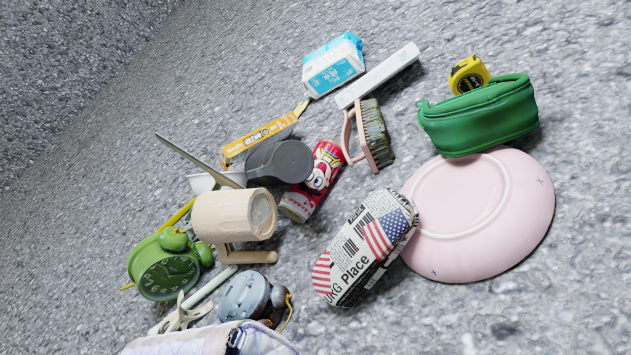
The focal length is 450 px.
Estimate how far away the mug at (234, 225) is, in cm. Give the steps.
Edge pixels: (191, 223), (277, 223)
Physical size parallel to the image plane ≈ 13.1 cm
Size in the image = 277 − 191 = 86 px
Depth = focal length × physical size ÷ size in the image = 450 × 13.1 ÷ 86 = 68.5 cm
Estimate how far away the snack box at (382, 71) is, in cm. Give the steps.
Edge pixels: (337, 105), (417, 47)
Physical size parallel to the image plane ≈ 16.9 cm
Size in the image = √((417 − 337)² + (105 − 47)²) = 99 px
Depth = focal length × physical size ÷ size in the image = 450 × 16.9 ÷ 99 = 76.8 cm
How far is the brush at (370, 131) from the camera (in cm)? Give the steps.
Edge pixels: (354, 100), (378, 172)
Physical size parallel to the image plane ≈ 11.9 cm
Size in the image = √((378 − 354)² + (172 − 100)²) = 76 px
Depth = focal length × physical size ÷ size in the image = 450 × 11.9 ÷ 76 = 70.5 cm
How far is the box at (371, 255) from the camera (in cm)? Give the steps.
Edge pixels: (406, 196), (324, 300)
Physical size parallel to the image plane ≈ 15.6 cm
Size in the image = √((406 − 324)² + (300 − 196)²) = 132 px
Depth = focal length × physical size ÷ size in the image = 450 × 15.6 ÷ 132 = 53.2 cm
